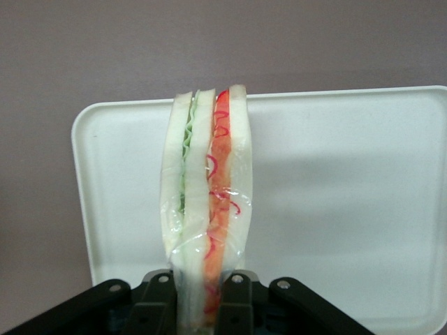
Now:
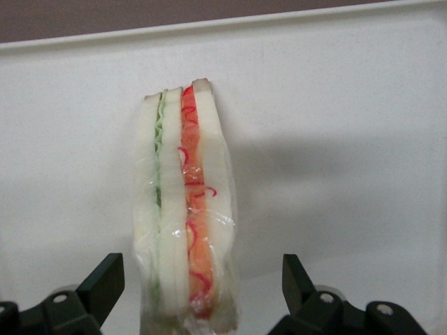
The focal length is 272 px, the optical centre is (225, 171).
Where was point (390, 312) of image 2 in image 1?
on the gripper
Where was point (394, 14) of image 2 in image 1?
[404, 93]
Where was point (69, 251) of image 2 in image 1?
[159, 242]
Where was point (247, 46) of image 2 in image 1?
[300, 108]
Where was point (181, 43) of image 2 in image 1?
[255, 103]
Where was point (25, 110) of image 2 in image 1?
[142, 141]
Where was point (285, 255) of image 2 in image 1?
on the gripper
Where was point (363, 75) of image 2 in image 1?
[380, 132]
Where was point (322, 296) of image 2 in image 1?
on the gripper
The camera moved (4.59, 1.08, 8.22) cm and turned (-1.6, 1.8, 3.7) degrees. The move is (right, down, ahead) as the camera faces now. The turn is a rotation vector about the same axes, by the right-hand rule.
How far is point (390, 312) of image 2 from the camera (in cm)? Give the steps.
In image 1: it moves with the camera, so can't triangulate
Depth: about 9.3 cm
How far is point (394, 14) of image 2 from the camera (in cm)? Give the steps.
In image 1: (404, 93)
Lens distortion: small
Without the rotation = (404, 93) rotated by (1.6, -1.8, -3.7) degrees = (388, 75)
Shift in y = 75 - 14 = 61 px
Pixels from centre = 75 - 171 = -96 px
Depth = (focal length * move down - pixels from centre * move ahead) / shift = (272 * 1.08 - (-96) * 8.22) / 61 = (293.76 - (-789.12)) / 61 = 1082.88 / 61 = 17.8 cm
